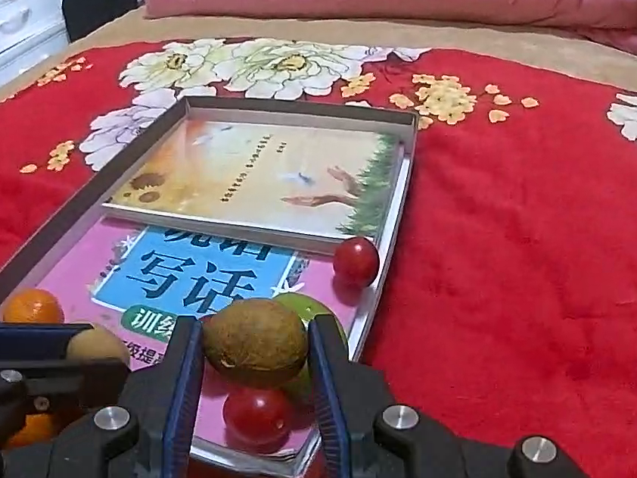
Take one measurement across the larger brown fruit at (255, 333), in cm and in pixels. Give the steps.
Physical size ≈ 2.3 cm
Edge pixels: (255, 298), (255, 386)
Size in the image = 386 - 298 = 88 px
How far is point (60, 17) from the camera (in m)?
1.50
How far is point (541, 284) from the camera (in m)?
0.23
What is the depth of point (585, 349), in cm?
19.5
